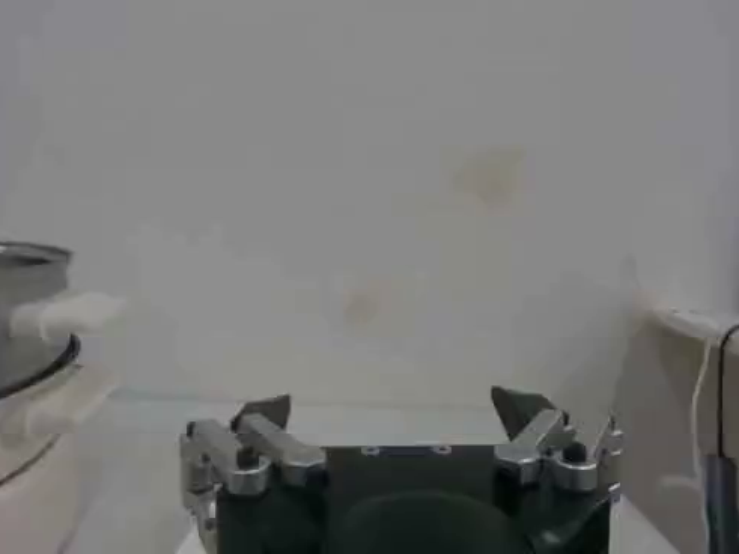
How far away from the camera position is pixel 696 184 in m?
0.64

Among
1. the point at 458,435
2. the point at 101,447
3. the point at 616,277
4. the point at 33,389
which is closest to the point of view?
the point at 33,389

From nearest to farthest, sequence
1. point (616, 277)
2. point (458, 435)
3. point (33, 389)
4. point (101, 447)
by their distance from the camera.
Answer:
1. point (33, 389)
2. point (101, 447)
3. point (458, 435)
4. point (616, 277)

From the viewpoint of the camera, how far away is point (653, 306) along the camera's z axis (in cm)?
65.9

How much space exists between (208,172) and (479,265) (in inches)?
14.48

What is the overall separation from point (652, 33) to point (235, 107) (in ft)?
1.73

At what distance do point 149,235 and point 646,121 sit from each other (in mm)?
652

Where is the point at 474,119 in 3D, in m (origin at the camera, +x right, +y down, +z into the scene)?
(0.133, -0.197, 0.619)

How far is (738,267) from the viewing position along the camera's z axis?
654 mm

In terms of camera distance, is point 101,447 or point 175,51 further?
point 175,51

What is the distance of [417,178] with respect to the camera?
629mm

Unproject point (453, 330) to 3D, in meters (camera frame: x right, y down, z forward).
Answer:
(0.113, 0.072, 0.658)

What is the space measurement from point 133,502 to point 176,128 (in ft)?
1.40

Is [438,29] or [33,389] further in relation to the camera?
[438,29]

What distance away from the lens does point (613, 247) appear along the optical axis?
64.6 centimetres

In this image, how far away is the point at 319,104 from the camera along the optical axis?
2.013 ft

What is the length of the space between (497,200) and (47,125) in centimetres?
56.9

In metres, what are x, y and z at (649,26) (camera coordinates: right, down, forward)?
(0.349, -0.311, 0.607)

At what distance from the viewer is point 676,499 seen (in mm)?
531

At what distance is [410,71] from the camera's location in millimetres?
610

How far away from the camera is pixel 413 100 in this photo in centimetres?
61.5

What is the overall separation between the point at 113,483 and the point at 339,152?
0.44 metres

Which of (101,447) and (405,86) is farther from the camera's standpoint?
(405,86)
